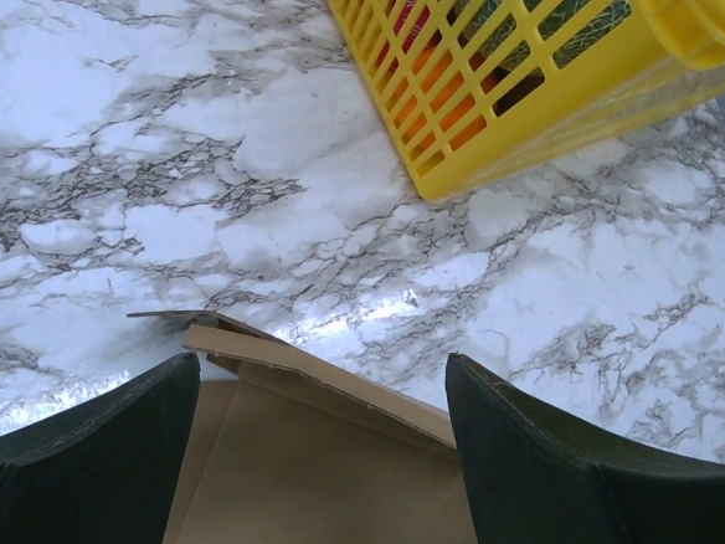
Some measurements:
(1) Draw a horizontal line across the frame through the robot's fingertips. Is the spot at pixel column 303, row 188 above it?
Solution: Yes.
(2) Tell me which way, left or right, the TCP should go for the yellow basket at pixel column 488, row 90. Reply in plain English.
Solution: Right, that's it.
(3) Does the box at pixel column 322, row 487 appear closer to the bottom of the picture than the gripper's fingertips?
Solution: Yes.
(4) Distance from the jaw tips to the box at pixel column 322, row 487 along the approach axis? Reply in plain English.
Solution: About 1 inch.
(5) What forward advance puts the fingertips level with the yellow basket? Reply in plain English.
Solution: Still 8 inches.
